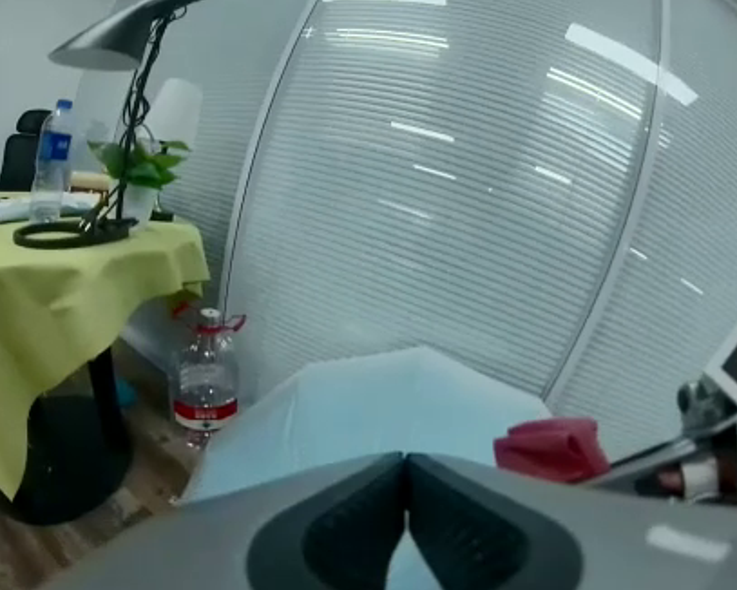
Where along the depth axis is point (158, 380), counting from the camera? Its depth is about 108.8 cm.
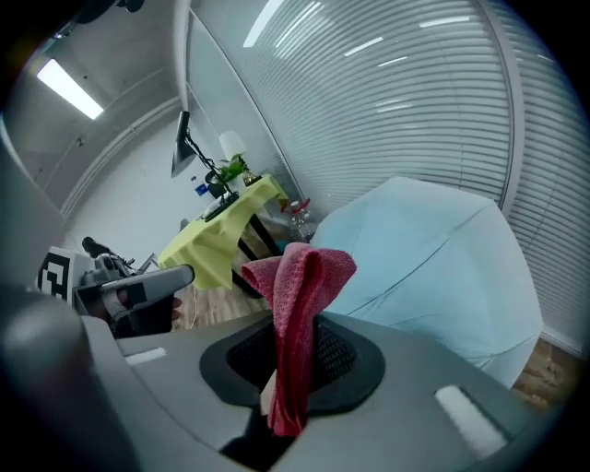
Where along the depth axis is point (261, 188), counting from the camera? Its depth is about 70.6 cm.
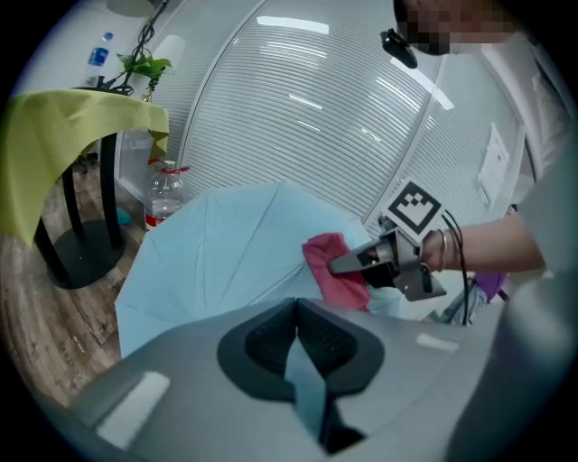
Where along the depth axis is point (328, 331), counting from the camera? Its depth is about 6.7 cm.
